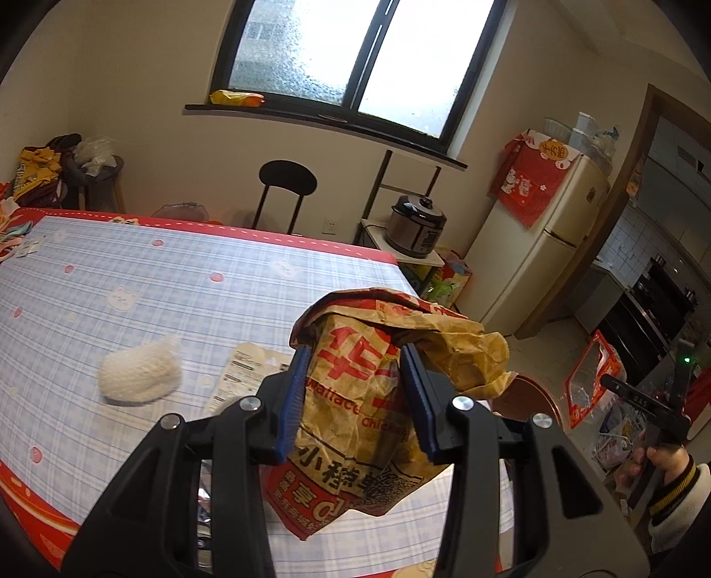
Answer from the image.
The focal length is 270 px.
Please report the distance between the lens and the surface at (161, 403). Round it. ~26 centimeters
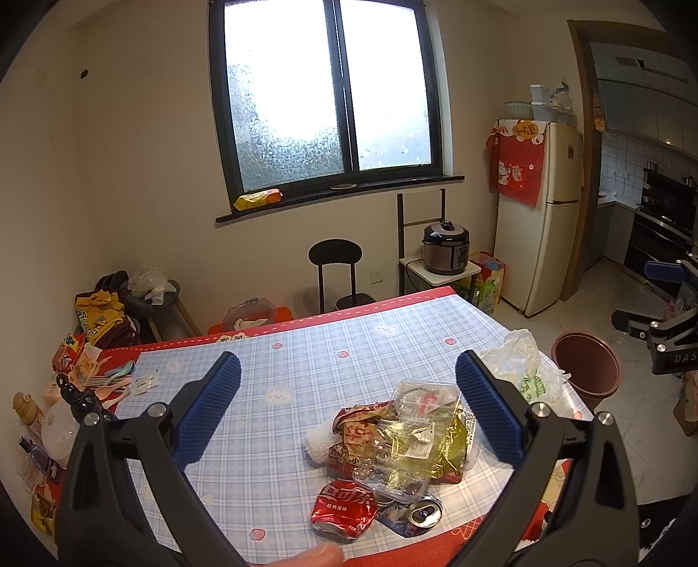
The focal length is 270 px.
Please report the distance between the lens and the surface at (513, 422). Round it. ~6 centimeters
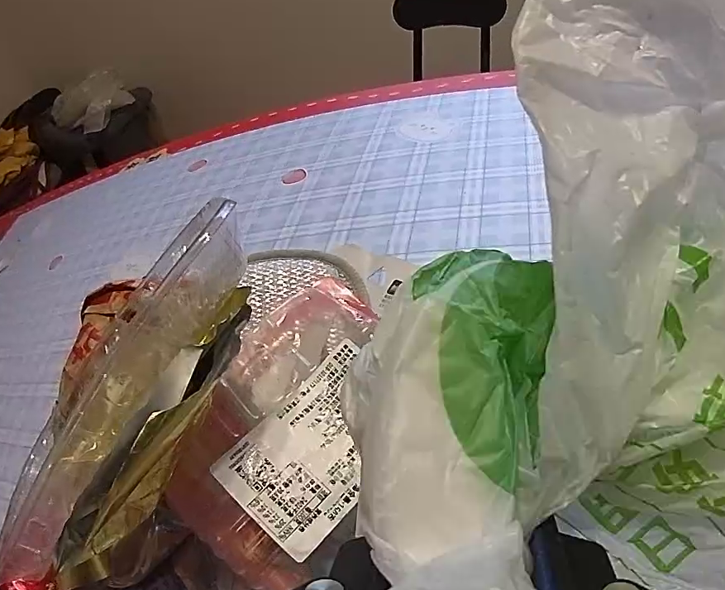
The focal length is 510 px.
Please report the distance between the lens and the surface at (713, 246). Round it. ~13 centimeters
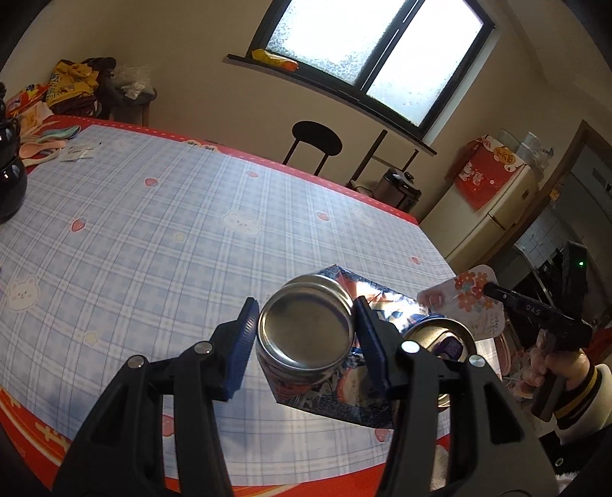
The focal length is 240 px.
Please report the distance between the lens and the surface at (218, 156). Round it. ~50 centimeters
